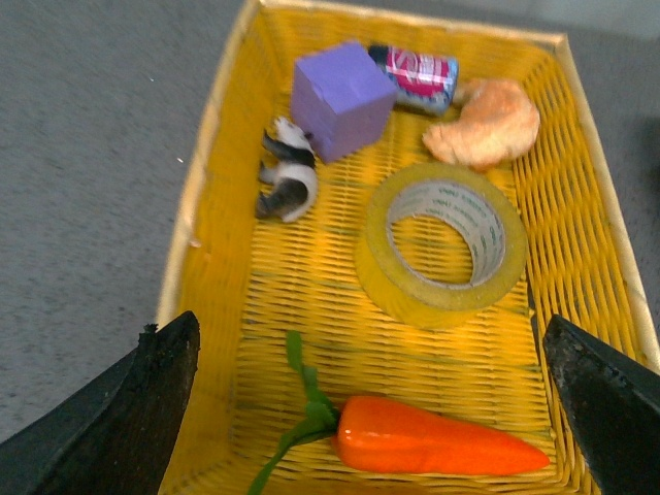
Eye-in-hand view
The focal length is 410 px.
If the robot picked up the tape, it would carry it to the basket located at <258, 278> by moving it to the left in the frame.
Sliding the tape over to the basket located at <258, 278> would move it in the image in this vertical direction: down.
